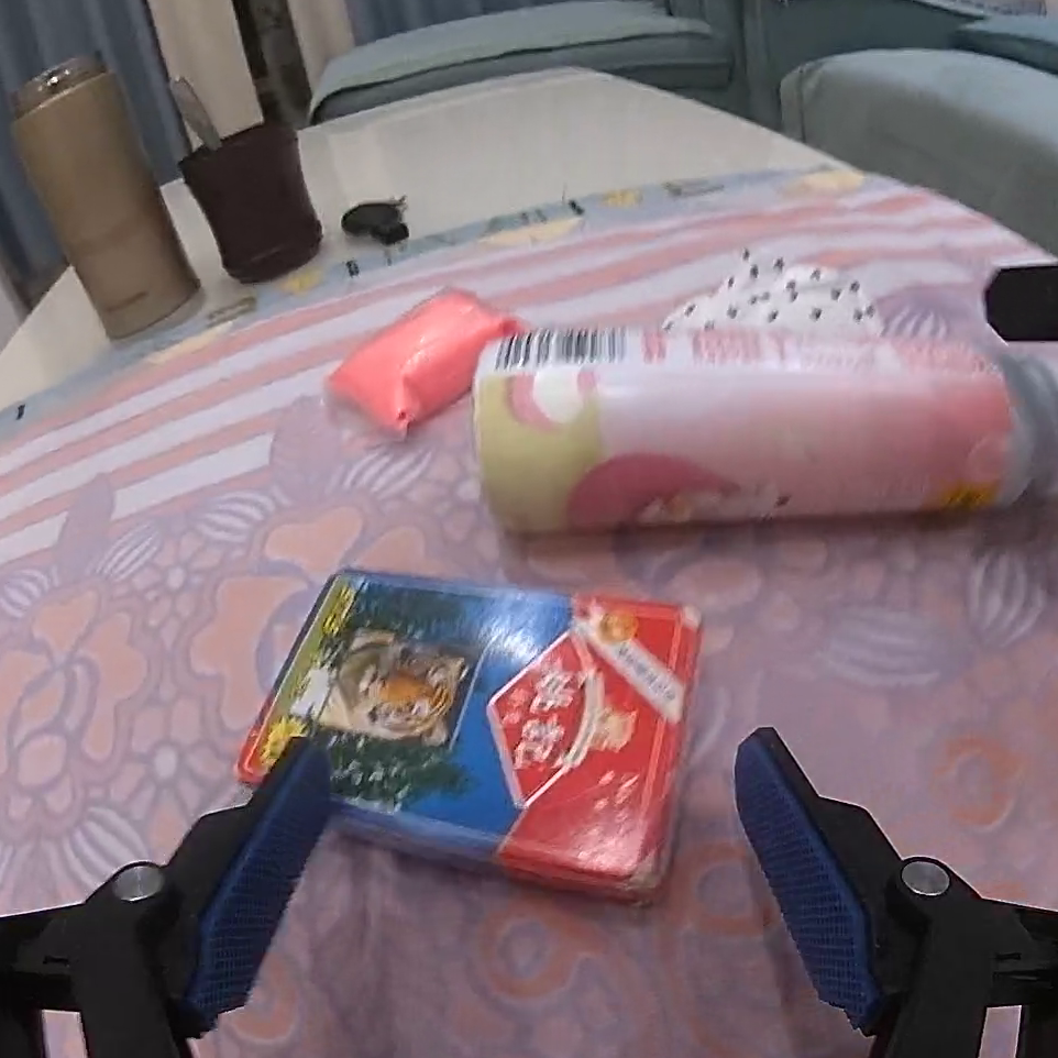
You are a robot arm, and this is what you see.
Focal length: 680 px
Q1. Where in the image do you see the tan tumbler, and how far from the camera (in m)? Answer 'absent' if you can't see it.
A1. 99,196, 0.28 m

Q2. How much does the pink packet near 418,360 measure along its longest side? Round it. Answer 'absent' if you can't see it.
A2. about 0.06 m

